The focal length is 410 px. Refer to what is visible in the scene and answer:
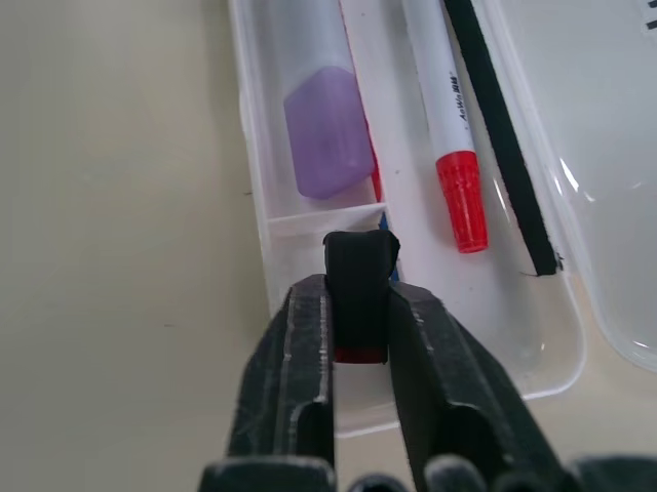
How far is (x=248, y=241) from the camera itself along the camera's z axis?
0.13m

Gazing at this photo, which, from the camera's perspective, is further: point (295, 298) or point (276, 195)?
point (276, 195)

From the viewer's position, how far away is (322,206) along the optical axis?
13.3 cm

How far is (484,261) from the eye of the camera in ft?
0.42

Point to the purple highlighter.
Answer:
(326,134)

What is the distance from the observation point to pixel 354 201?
0.13 meters

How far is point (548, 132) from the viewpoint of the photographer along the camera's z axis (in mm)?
131

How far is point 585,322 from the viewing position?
121 millimetres

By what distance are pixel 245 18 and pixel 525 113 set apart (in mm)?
108

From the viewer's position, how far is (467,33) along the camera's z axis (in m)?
0.14

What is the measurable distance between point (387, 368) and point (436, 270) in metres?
0.04

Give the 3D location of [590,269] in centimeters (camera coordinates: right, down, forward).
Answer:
(8.1, 0.7, 12.2)

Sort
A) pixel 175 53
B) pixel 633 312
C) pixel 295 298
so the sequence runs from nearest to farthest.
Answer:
pixel 295 298 < pixel 633 312 < pixel 175 53

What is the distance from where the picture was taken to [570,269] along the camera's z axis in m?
0.12

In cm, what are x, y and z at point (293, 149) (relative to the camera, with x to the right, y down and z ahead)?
(-1.0, -3.2, 13.1)

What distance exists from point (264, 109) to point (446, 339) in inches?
4.23

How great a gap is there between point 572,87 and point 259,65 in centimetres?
10.7

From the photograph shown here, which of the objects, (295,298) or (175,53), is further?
(175,53)

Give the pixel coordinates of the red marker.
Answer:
(441, 114)
